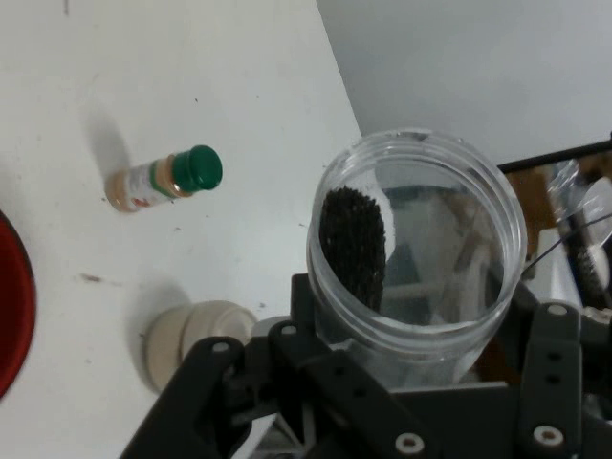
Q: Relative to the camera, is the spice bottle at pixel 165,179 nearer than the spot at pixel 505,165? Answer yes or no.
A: yes
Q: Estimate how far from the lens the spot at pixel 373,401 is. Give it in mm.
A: 105 mm
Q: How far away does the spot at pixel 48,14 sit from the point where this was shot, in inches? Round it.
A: 19 in
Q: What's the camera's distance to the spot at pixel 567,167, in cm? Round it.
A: 147 cm
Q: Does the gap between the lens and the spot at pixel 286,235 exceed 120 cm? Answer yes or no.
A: no
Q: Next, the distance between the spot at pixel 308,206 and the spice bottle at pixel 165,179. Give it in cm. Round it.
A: 33 cm
